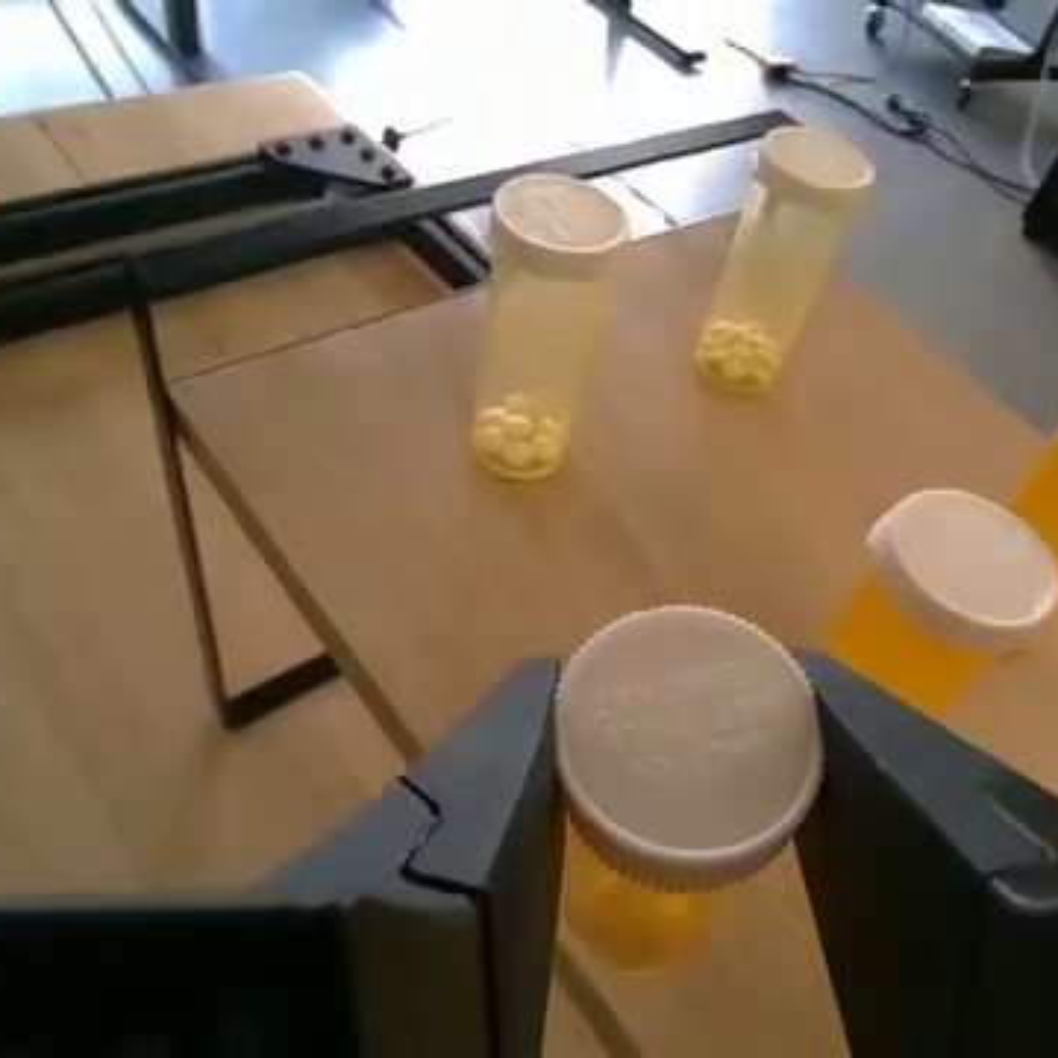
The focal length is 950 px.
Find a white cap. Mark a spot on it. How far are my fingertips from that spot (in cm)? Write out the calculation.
Where the fingertips would meet: at (680, 691), depth ≈ 10.9 cm
White cap: at (692, 750), depth ≈ 8.6 cm
Forward = object depth − fingertip depth = 8.6 − 10.9 = -2.3 cm
Right of the fingertips ≈ -0.1 cm
Down from the fingertips ≈ 0.2 cm
Total distance = √(forward² + right² + down²) = √((-2.3)² + (-0.1)² + 0.2²) = 2.3 cm
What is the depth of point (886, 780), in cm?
7.4
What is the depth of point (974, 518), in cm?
14.4
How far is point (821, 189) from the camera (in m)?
0.205
